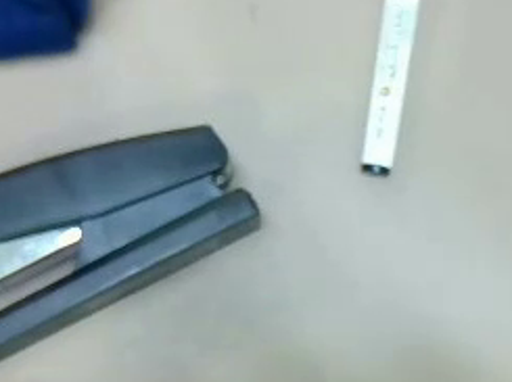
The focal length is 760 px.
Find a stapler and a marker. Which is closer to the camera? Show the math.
Stapler: at (67, 249), depth ≈ 22.5 cm
Marker: at (398, 3), depth ≈ 25.6 cm
Compare the depths: 22.5 < 25.6
Closer to the camera: stapler
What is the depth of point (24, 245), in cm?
22.3
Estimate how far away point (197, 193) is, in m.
0.23
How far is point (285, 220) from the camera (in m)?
0.25
